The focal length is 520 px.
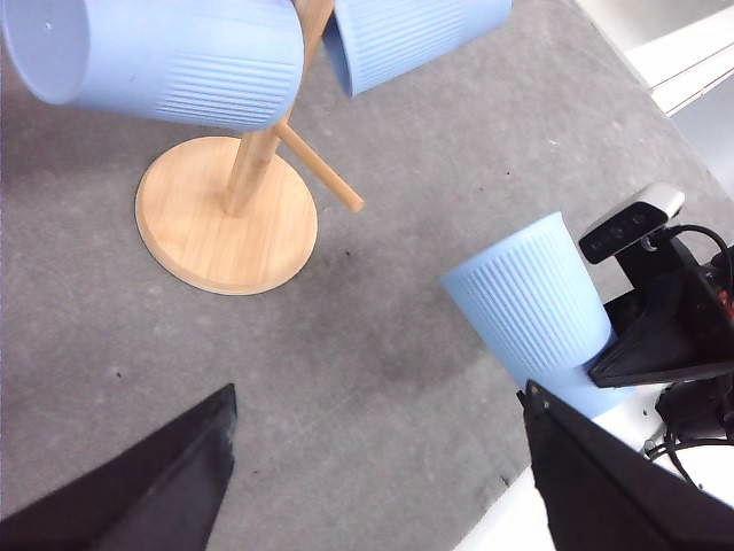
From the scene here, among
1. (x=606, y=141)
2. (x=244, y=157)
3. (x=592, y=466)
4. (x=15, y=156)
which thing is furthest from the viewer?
(x=606, y=141)

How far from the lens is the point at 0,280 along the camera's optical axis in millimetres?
373

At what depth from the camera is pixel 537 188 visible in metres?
0.64

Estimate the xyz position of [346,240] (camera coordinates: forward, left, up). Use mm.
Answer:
(503, 34, 33)

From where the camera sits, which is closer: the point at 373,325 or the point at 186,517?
the point at 186,517

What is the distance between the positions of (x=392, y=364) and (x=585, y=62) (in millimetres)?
605

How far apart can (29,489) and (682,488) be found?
0.39 m

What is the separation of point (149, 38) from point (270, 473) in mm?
306

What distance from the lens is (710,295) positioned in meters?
0.29

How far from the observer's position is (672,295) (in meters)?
0.31

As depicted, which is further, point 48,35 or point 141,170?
point 141,170

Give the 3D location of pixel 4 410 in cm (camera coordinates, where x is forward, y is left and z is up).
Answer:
(34.4, 24.9, -9.0)

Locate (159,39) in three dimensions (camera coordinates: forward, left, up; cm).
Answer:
(20.9, 8.8, 9.4)

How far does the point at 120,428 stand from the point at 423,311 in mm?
272

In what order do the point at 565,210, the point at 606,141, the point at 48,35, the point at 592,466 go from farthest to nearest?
the point at 606,141
the point at 565,210
the point at 48,35
the point at 592,466

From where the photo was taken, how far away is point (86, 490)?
0.262 ft

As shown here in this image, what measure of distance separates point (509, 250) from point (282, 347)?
0.771ft

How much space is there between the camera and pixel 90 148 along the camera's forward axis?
1.440 ft

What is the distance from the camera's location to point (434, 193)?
22.47 inches

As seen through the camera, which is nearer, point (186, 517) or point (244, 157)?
point (186, 517)

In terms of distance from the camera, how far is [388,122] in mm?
587

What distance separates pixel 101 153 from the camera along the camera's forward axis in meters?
0.44

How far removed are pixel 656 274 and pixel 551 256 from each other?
0.10 m
